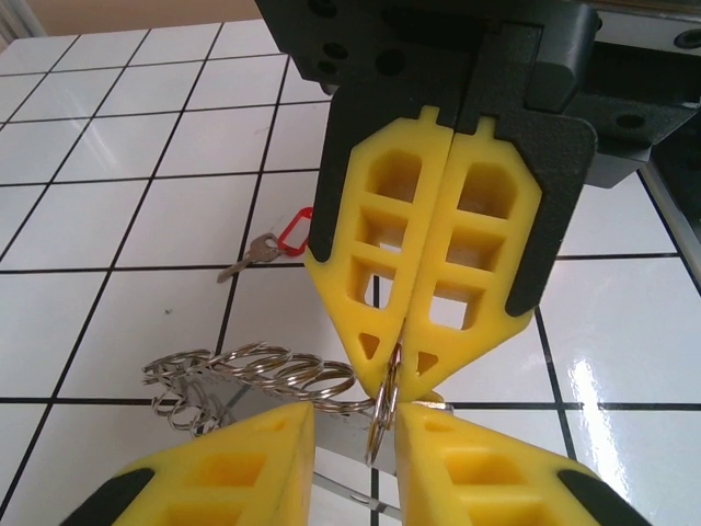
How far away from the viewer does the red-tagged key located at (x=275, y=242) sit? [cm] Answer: 32.4 cm
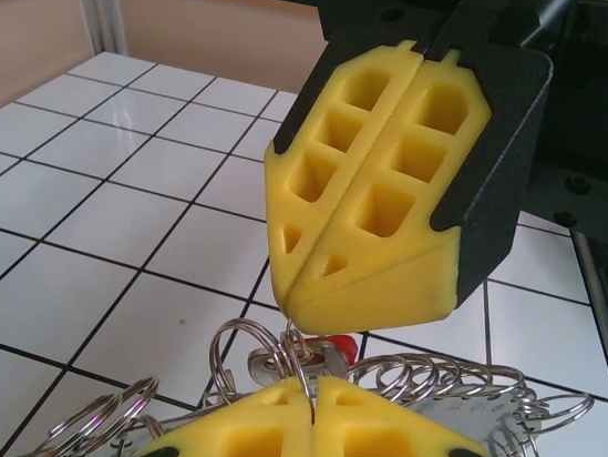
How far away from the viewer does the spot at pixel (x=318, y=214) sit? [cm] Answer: 9.5 cm
